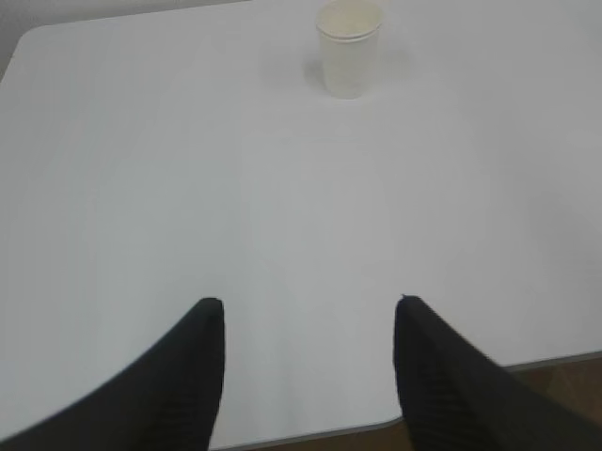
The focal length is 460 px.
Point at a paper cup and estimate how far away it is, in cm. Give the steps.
Pixel: (350, 48)
Edge pixels: (321, 49), (374, 49)
Apparent size = 374 - 321 = 53 px
Physical size ≈ 5.5 cm
Distance from the camera = focal length · physical size / apparent size = 460 · 5.5 / 53 = 47.7 cm
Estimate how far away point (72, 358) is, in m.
0.351
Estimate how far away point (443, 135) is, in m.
0.473
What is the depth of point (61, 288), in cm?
38.8
